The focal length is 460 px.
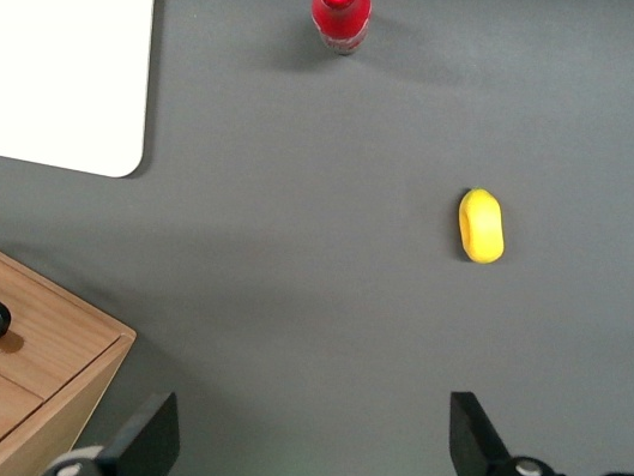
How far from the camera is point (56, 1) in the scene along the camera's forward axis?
516mm

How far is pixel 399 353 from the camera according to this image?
23.46 inches

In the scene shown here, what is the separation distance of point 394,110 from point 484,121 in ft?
0.338

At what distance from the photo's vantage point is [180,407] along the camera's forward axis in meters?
0.637

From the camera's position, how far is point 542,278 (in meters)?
0.558

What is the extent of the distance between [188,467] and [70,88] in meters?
0.524

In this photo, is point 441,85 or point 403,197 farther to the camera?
point 403,197

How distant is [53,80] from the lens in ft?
1.763

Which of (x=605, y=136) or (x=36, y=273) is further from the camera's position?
(x=36, y=273)

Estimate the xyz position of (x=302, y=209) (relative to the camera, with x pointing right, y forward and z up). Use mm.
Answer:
(-17, 557, 34)

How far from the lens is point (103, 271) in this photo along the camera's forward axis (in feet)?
1.951

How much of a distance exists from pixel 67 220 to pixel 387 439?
0.507 m

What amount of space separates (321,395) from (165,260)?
269mm

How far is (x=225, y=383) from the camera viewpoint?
623 mm

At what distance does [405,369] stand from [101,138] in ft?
1.548

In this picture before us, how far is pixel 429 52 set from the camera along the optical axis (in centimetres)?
50.3

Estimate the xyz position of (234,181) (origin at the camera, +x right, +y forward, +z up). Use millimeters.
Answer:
(-98, 554, 67)

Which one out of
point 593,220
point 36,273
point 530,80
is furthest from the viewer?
point 36,273

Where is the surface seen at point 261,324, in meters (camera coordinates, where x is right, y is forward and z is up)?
(-0.071, 0.599, -0.112)

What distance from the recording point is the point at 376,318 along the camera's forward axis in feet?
1.922

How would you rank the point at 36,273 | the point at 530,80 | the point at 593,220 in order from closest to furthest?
the point at 530,80
the point at 593,220
the point at 36,273

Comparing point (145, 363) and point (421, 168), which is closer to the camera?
point (421, 168)

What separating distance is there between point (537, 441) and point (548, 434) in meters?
0.018
